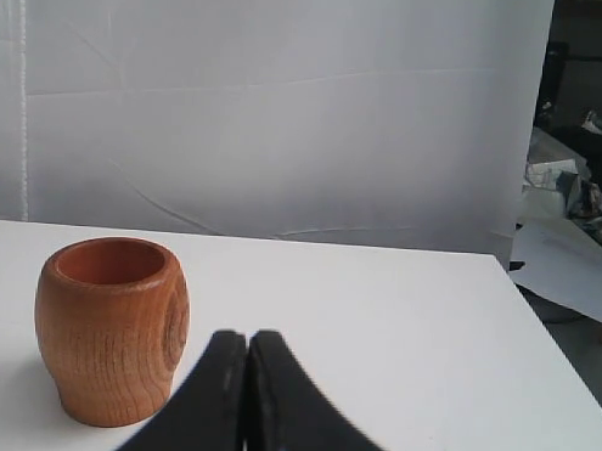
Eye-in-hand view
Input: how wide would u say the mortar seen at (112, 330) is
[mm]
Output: 105
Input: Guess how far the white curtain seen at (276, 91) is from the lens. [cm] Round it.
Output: 78
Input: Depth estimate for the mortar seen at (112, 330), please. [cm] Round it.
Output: 38
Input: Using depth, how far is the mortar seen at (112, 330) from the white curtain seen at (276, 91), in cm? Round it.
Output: 48
